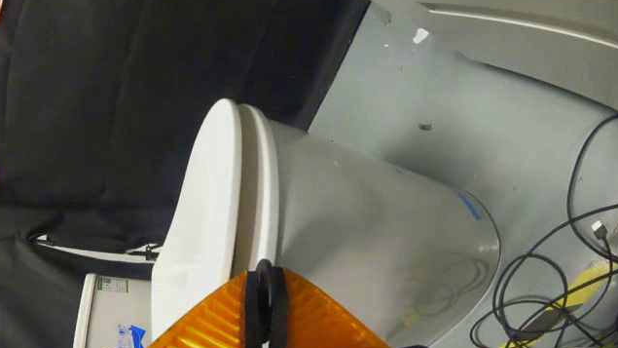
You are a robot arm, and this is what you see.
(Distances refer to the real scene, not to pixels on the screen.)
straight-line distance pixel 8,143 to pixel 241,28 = 92.8 cm
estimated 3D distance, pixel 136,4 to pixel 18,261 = 123.5 cm
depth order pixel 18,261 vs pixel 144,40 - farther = pixel 18,261
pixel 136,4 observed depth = 62.0 cm
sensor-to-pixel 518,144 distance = 35.1 cm
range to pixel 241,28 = 79.0 cm
